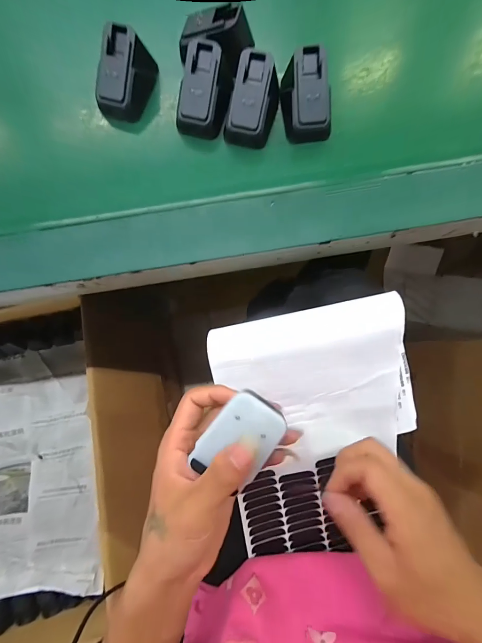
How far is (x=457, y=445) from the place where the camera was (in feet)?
1.85

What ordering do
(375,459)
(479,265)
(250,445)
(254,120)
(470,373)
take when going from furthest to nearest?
(479,265), (470,373), (254,120), (375,459), (250,445)

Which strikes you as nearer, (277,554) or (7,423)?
(277,554)

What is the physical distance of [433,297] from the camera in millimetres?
987

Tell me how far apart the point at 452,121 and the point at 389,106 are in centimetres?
22.0

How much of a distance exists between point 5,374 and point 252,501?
575 mm

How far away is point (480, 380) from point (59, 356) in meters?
0.81

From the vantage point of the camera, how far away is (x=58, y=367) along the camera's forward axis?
2.063ft

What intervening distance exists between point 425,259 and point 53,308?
112.5 centimetres

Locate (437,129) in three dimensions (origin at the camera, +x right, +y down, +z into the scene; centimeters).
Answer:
(69.4, -67.9, 106.5)

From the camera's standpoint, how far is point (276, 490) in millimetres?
305

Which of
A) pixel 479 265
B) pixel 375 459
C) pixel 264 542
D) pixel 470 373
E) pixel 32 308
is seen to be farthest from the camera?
pixel 479 265

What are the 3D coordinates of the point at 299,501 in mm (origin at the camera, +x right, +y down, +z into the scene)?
(60, 183, 307)

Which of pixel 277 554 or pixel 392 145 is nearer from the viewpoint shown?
pixel 277 554

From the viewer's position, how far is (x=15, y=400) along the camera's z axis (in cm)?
59.6

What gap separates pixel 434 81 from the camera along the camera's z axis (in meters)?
0.99

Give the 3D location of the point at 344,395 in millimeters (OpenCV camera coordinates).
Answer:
(98, 70, 284)

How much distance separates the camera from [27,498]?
58.2 cm

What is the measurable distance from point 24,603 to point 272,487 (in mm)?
645

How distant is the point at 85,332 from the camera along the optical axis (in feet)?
1.88

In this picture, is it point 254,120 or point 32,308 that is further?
point 32,308

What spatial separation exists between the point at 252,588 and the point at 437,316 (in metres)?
0.99

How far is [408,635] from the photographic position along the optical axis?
10.04 inches
